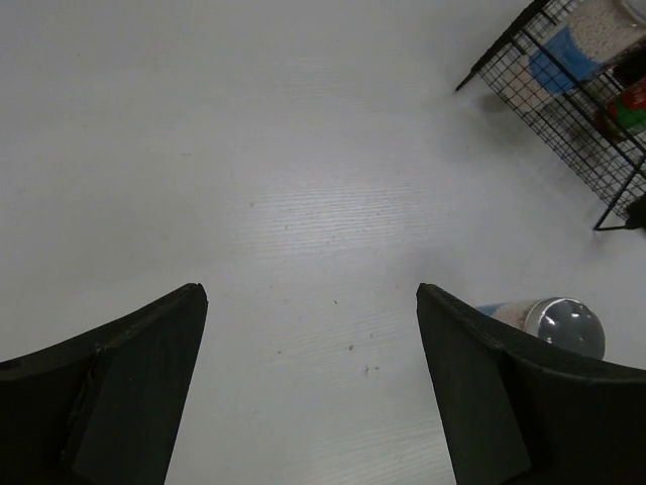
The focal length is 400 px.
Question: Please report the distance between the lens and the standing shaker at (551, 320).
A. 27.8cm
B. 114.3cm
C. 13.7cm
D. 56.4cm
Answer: A

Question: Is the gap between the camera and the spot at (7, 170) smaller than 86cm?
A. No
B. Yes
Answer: B

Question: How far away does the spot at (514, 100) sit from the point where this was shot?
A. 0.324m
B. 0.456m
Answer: B

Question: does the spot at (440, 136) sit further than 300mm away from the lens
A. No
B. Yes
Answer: B

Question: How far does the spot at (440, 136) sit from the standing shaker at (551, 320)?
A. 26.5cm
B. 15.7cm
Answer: A

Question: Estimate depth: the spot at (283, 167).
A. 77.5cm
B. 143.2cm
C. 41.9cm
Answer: C

